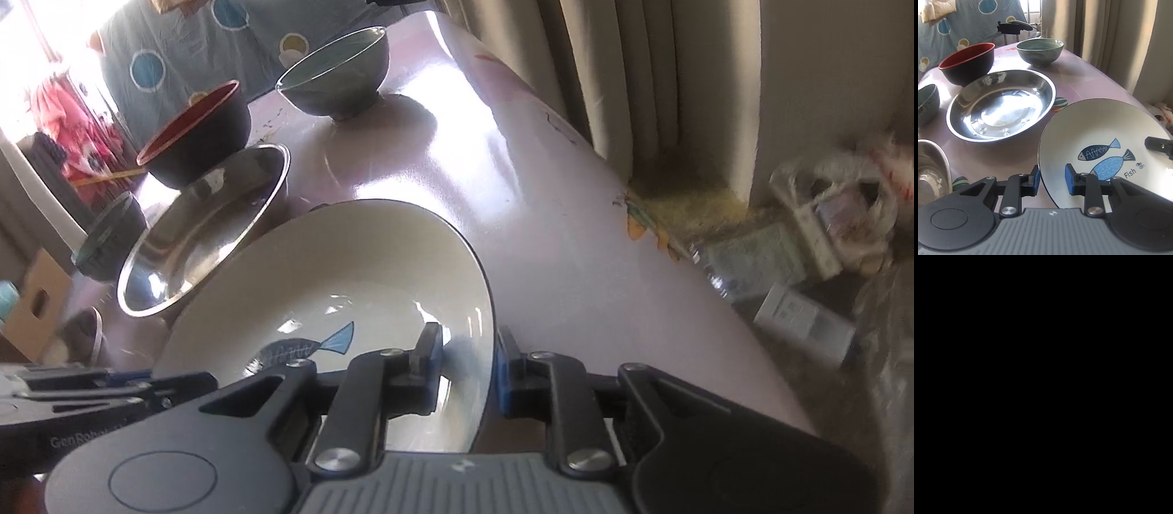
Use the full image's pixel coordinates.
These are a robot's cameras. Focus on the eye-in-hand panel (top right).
nearest pick (the table at 1090,82, the white fish plate at 1100,125):
white fish plate
nearer the camera, the grey-green bowl at 1039,52 or the spot at pixel 1080,104:
spot at pixel 1080,104
camera-to-wide steel plate at 1001,104 distance (meters):
0.27
less depth (the spot at pixel 1007,48 vs the spot at pixel 1019,192):
spot at pixel 1019,192
depth of the spot at pixel 1056,18 (meters):
0.63
